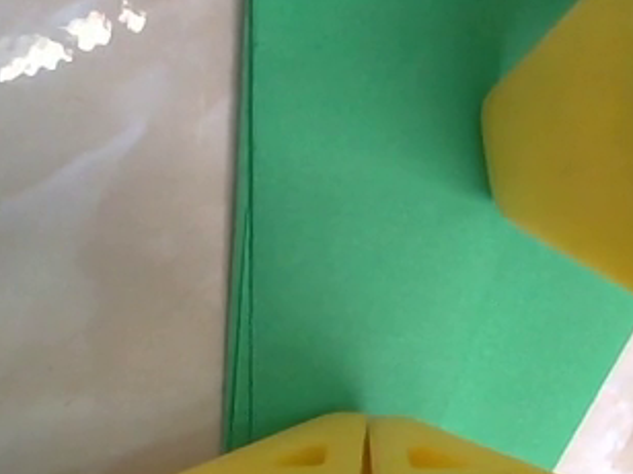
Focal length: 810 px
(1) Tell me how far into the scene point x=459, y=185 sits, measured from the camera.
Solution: Depth: 0.102 m.
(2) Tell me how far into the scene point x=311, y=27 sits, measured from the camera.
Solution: Depth: 0.086 m.
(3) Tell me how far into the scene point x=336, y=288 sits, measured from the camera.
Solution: Depth: 0.093 m.
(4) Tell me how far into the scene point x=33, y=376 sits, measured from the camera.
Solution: Depth: 0.076 m.
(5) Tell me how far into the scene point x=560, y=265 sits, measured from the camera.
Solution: Depth: 0.117 m.
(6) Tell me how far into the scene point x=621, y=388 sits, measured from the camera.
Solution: Depth: 0.134 m.
